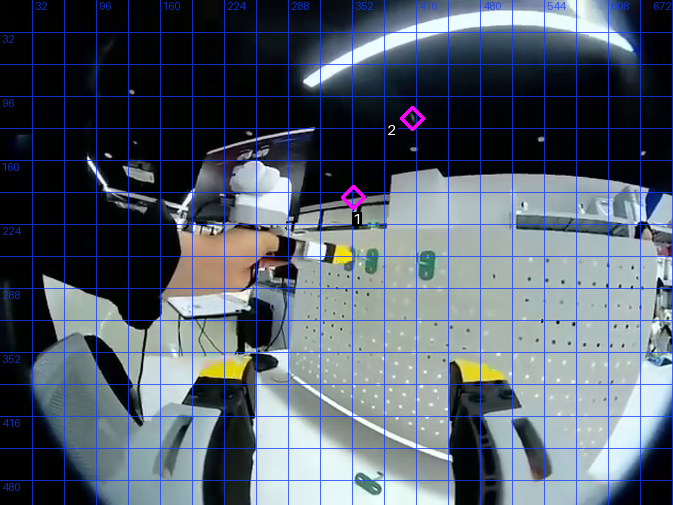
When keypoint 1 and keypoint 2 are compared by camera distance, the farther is keypoint 1.
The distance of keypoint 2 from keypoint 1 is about 2.29 m.
